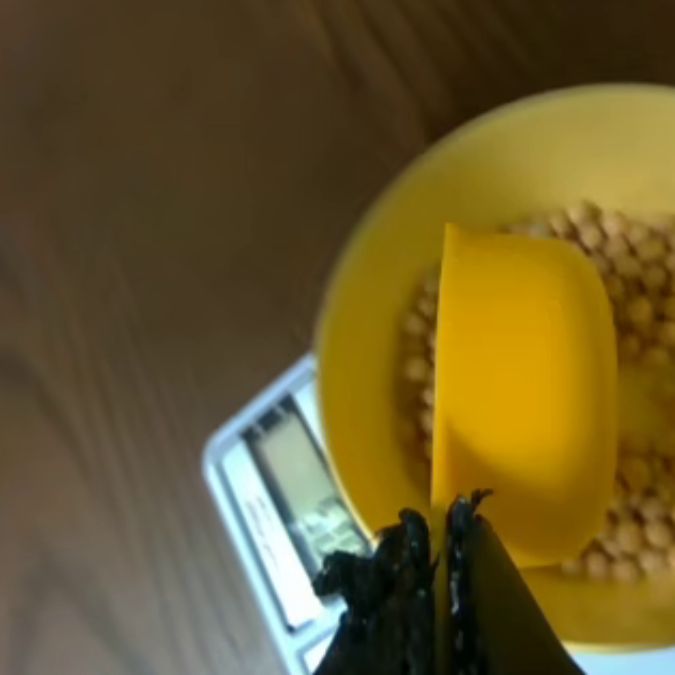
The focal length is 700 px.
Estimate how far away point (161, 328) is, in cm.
29.2
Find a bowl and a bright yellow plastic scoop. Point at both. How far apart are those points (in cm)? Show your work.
Bowl: pixel (650, 151), depth ≈ 16.6 cm
Bright yellow plastic scoop: pixel (526, 399), depth ≈ 10.6 cm
Offset in the image plane ≈ 6.6 cm
Depth offset = 16.6 - 10.6 = 6.0 cm
Straight-line distance = sqrt(offset in the image plane^2 + depth offset^2) = sqrt(6.6^2 + 6.0^2) = 8.9 cm
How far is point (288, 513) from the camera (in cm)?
22.5
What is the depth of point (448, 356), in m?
0.108
